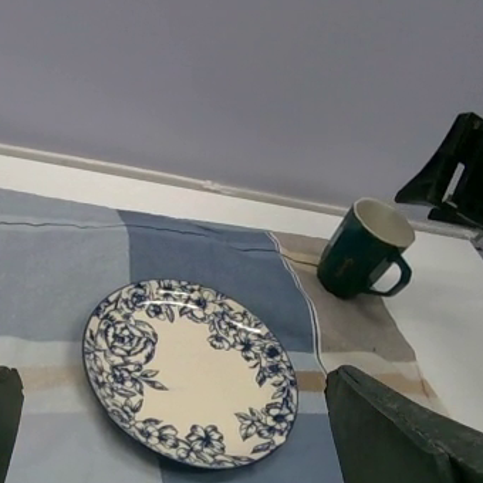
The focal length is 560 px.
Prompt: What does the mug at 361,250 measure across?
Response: About 0.109 m

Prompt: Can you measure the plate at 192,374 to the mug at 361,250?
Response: About 0.265 m

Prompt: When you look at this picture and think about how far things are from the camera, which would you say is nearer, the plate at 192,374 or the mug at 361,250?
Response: The plate

